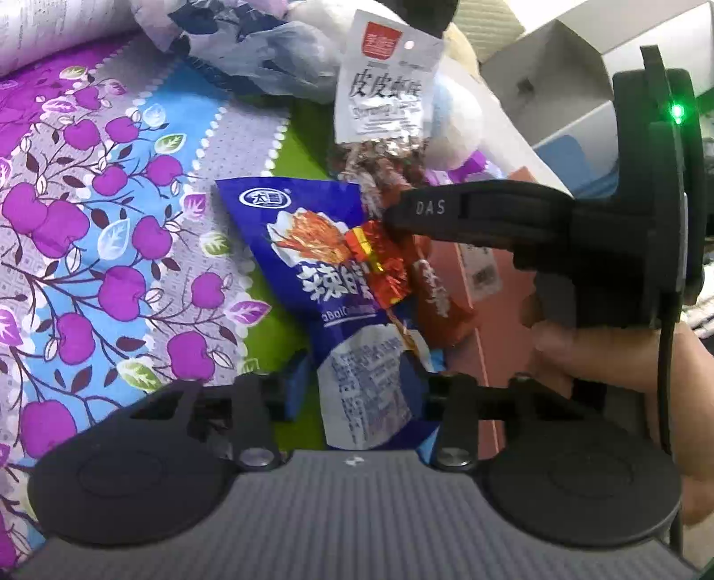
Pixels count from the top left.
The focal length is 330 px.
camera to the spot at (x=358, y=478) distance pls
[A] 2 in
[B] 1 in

A

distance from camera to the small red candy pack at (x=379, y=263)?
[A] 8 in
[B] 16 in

A

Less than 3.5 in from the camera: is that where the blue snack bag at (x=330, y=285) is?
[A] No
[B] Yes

A

